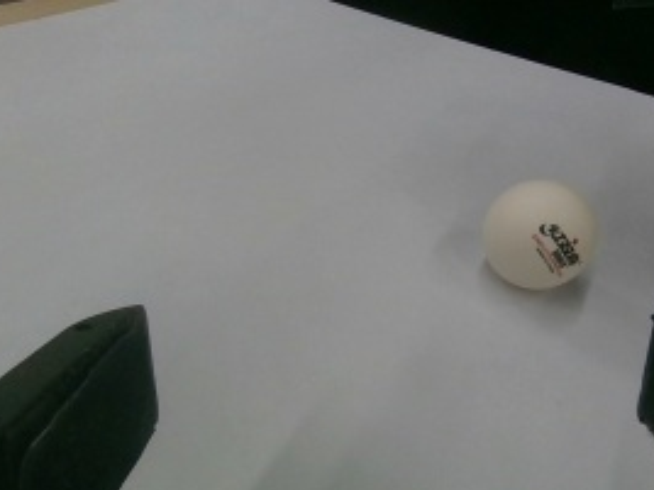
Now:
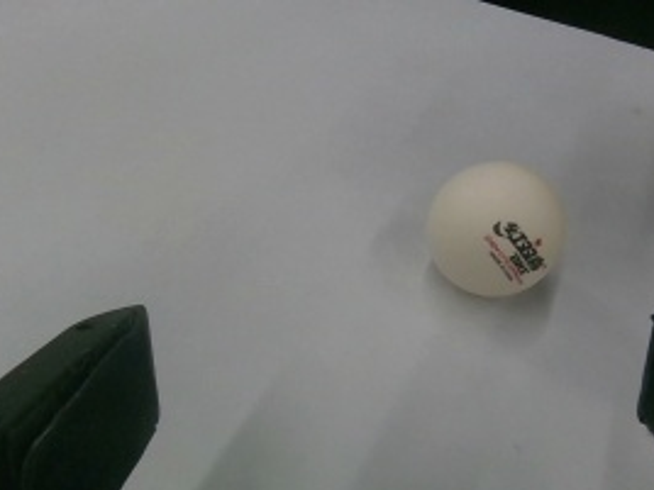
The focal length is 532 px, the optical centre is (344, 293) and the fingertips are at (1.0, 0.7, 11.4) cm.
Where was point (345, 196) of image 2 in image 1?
[410, 209]
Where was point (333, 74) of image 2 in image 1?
[397, 113]
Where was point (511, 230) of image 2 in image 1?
[553, 230]
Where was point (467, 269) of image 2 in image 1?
[515, 264]
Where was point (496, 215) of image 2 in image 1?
[541, 219]
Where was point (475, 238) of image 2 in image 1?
[524, 237]
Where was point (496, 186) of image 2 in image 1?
[540, 197]
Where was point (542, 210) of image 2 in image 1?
[579, 218]
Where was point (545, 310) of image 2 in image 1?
[579, 303]
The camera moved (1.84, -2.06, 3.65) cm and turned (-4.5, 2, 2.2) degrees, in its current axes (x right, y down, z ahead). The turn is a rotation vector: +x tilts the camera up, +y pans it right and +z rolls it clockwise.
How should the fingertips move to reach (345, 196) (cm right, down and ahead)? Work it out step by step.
Same point in image 1: (410, 209)
Lens distortion: small
With the camera's turn undone = (410, 209) rotated by (4.5, -2, -2.2) degrees = (388, 164)
Parallax in x = 388 - 345 = 43 px
Pixels from centre = 388 - 344 = 44 px
Depth = (focal length × move right - pixels from centre × move ahead) / parallax = (532 × 1.84 - 44 × 3.65) / 43 = (978.88 - 160.6) / 43 = 818.28 / 43 = 19.0 cm
Right of the camera = (x - centre x) × depth / focal length = (345 - 344) × 19.0 / 532 = 0.0 cm
Down from the camera = (y - centre y) × depth / focal length = (196 - 293) × 19.0 / 532 = -3.5 cm
Offset = (right, down, depth) - fingertips = (0.0, -3.5, 19.0) - (1.0, 0.7, 11.4) = (-1.0, -4.2, 7.6) cm
Between the fingers? no
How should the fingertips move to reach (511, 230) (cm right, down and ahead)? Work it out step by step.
Same point in image 1: (553, 230)
Lens distortion: small
With the camera's turn undone = (553, 230) rotated by (4.5, -2, -2.2) degrees = (531, 181)
Parallax in y = 181 - 230 = -49 px
Pixels from centre = 181 - 293 = -112 px
Depth = (focal length × move down - pixels from centre × move ahead) / parallax = (532 × (-2.06) - (-112) × 3.65) / (-49) = (-1095.92 - (-408.8)) / (-49) = -687.12 / (-49) = 14.0 cm
Right of the camera = (x - centre x) × depth / focal length = (511 - 344) × 14.0 / 532 = 4.4 cm
Down from the camera = (y - centre y) × depth / focal length = (230 - 293) × 14.0 / 532 = -1.7 cm
Offset = (right, down, depth) - fingertips = (4.4, -1.7, 14.0) - (1.0, 0.7, 11.4) = (3.4, -2.4, 2.6) cm
Between the fingers? no
